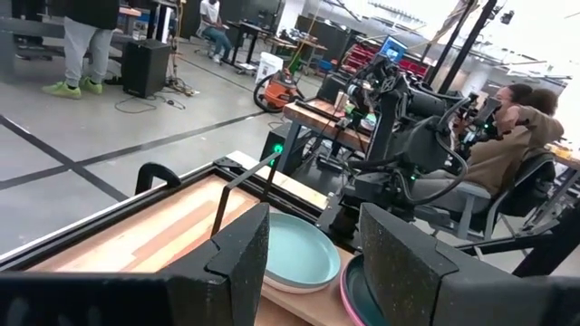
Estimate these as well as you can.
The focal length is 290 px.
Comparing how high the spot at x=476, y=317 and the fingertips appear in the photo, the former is lower.
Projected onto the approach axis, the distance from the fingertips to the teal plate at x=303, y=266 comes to 327 mm.
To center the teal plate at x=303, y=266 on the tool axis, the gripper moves 8 mm to the right and 287 mm down.
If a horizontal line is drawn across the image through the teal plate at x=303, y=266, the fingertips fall above it.
